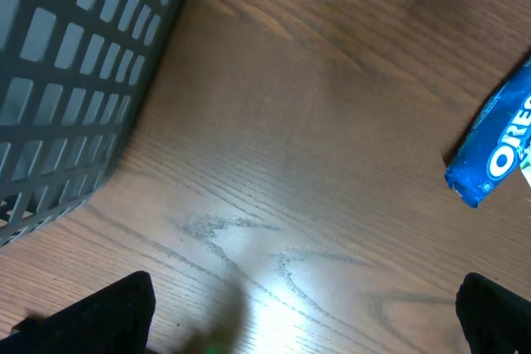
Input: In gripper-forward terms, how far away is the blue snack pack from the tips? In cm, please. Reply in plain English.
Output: Roughly 22.2 cm.
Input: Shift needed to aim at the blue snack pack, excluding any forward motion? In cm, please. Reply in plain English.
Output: Move the gripper 20.4 cm to the right and 0.2 cm up.
